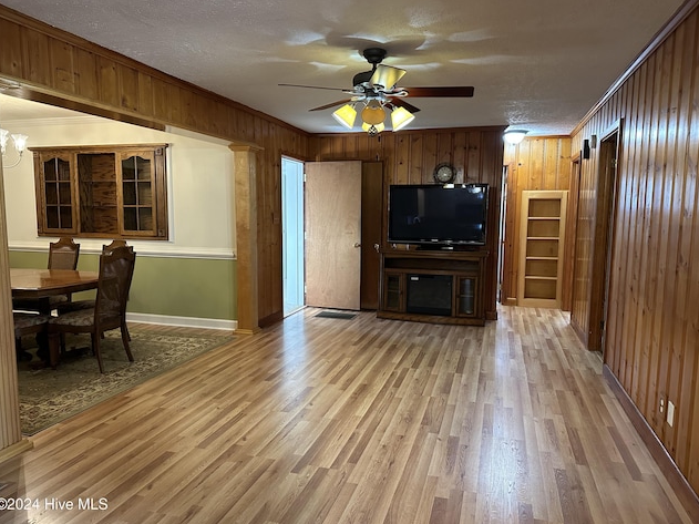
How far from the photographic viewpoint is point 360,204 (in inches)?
244

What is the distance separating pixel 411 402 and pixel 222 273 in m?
2.88

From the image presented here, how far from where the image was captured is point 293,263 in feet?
21.9

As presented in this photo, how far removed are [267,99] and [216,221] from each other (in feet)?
5.15

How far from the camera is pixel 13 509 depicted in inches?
82.2

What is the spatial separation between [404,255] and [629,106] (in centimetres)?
294

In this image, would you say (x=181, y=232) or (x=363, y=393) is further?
(x=181, y=232)

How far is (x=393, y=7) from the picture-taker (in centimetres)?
237

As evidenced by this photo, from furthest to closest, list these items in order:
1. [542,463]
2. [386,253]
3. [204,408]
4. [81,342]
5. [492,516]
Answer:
[386,253]
[81,342]
[204,408]
[542,463]
[492,516]

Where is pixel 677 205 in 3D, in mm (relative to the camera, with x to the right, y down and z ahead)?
(1739, -300, 2440)

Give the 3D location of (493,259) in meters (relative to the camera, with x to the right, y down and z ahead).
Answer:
(1.85, -0.03, 5.90)

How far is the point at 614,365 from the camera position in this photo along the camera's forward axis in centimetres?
358

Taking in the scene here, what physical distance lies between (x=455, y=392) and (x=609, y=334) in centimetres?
144

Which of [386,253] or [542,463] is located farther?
[386,253]

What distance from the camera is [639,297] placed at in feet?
9.98

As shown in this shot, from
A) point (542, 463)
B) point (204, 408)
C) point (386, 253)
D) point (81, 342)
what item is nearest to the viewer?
point (542, 463)

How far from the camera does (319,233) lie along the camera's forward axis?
638 cm

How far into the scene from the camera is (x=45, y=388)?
11.4 ft

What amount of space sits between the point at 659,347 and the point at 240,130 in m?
3.98

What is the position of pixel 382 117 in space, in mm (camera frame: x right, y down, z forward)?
(228, -991, 3164)

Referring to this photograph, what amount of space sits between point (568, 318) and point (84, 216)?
6291 mm

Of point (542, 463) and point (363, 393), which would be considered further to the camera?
point (363, 393)

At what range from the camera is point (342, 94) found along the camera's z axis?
13.7 ft
